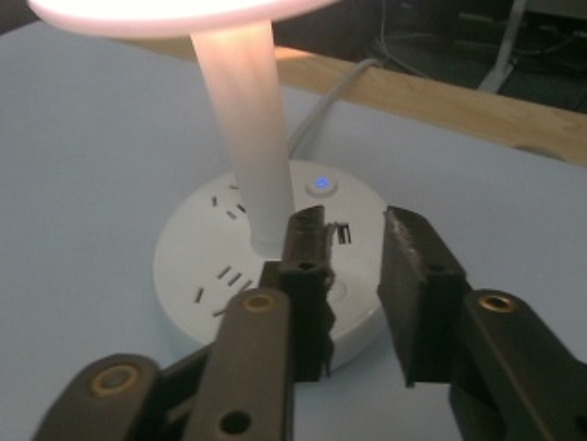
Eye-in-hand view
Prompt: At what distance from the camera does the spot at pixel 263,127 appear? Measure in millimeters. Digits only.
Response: 132

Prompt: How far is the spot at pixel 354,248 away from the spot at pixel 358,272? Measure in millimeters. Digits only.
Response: 13

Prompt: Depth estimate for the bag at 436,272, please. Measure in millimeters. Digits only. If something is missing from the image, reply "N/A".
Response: N/A

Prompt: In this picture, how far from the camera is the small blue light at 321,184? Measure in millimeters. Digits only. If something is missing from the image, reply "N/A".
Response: 208

